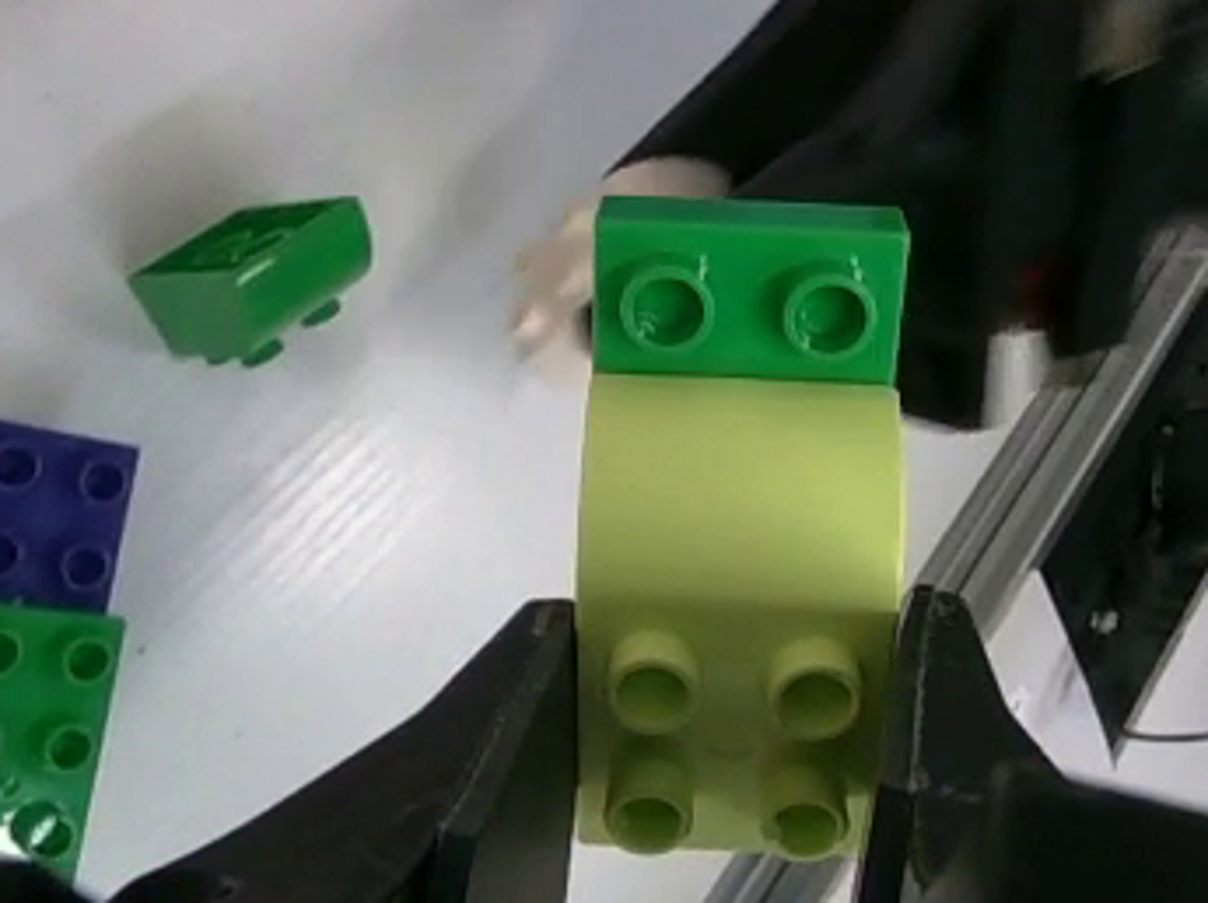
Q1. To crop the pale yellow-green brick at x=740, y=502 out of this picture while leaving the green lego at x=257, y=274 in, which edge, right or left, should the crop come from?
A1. right

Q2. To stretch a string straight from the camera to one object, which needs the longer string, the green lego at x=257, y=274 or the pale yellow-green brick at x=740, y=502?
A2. the green lego

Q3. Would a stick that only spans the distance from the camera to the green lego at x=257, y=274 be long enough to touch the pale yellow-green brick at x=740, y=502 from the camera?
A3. yes

